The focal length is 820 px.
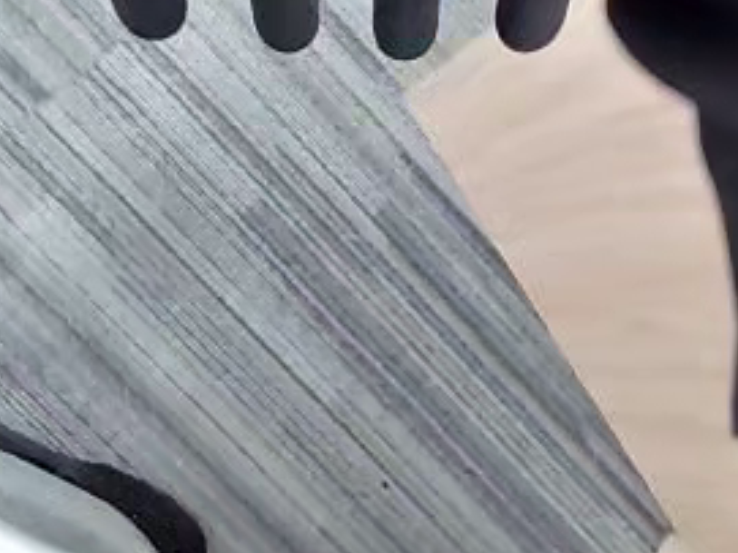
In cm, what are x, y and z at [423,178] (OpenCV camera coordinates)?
(4.6, -8.2, 67.6)

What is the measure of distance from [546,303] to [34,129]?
393 mm

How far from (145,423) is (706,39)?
0.58 m

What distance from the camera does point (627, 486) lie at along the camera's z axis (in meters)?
0.71

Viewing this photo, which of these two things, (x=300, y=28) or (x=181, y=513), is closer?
(x=300, y=28)

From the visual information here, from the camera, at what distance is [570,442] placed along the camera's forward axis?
70.0cm

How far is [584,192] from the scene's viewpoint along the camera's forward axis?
20.11 inches

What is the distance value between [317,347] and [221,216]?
0.399ft

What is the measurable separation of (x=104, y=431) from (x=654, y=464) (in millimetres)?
400

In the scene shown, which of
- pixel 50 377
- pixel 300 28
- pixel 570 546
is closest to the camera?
pixel 300 28

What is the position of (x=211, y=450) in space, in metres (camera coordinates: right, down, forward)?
(-0.110, 0.121, 0.602)

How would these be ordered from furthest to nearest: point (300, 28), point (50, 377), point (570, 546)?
1. point (570, 546)
2. point (50, 377)
3. point (300, 28)

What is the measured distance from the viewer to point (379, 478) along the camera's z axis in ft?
2.11

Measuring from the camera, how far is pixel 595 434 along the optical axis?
2.320 ft

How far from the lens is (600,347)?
603 millimetres

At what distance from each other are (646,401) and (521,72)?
0.26 meters

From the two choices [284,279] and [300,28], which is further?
[284,279]

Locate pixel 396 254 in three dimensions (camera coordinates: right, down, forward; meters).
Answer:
(0.023, -0.019, 0.661)

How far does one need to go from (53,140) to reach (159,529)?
278 mm

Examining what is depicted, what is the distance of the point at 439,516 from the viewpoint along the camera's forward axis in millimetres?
656

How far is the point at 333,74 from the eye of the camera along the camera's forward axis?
2.154ft

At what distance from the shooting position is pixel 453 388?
2.192ft
